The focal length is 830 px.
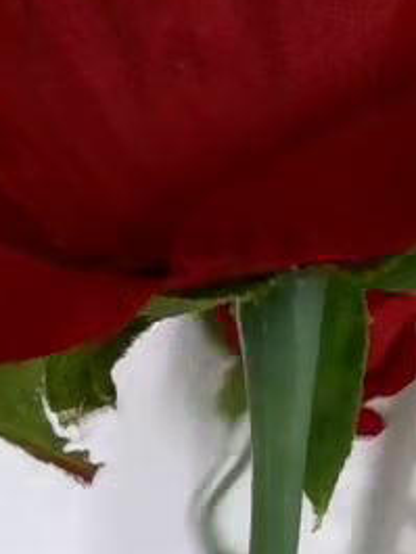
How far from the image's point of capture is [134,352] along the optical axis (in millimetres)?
297

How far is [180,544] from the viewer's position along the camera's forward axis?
1.011ft

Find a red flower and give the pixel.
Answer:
[237,1]

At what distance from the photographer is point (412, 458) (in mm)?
316

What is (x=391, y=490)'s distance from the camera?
1.056 feet

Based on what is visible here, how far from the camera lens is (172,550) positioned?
307 mm

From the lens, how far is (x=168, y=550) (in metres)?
0.307

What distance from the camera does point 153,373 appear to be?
299 millimetres

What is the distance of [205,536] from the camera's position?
311mm
